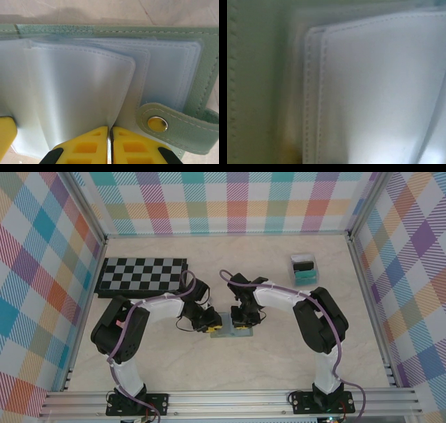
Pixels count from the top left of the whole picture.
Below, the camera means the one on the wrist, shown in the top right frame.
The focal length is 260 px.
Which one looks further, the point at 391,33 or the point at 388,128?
the point at 388,128

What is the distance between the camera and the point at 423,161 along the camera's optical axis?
129mm

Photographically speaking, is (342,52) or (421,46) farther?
(421,46)

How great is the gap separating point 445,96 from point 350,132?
0.05 m

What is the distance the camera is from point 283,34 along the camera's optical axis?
0.214 ft

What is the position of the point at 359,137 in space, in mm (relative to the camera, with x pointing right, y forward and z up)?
(9, 97, -21)

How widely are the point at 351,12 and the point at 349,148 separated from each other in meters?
0.05

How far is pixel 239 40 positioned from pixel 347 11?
31mm

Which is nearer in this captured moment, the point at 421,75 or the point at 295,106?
the point at 295,106

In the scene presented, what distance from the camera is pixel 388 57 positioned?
90 millimetres

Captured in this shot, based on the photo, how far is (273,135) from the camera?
78 millimetres

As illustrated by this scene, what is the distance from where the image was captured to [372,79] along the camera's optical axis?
89mm

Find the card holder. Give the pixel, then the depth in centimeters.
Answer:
(253, 90), 6.7 centimeters

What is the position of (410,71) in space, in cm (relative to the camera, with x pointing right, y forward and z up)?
(2.9, 10.0, 0.4)

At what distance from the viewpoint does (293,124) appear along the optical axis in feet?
0.26

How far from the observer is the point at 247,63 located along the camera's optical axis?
63mm

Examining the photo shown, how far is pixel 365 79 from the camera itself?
8.7cm

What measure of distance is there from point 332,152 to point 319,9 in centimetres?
5.0
